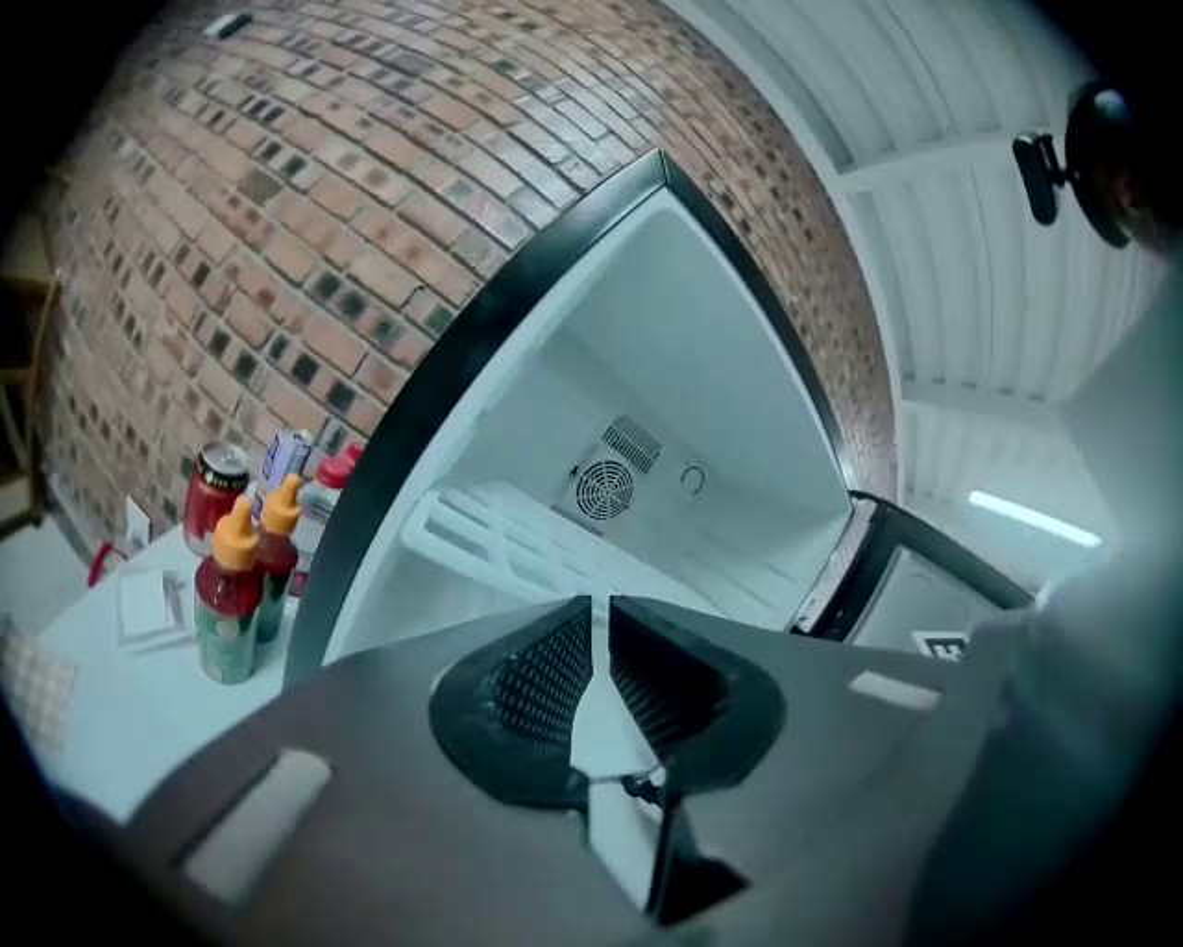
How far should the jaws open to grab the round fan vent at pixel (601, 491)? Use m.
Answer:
Probably around 0.077 m.
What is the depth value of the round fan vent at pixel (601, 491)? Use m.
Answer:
Looks like 0.357 m.
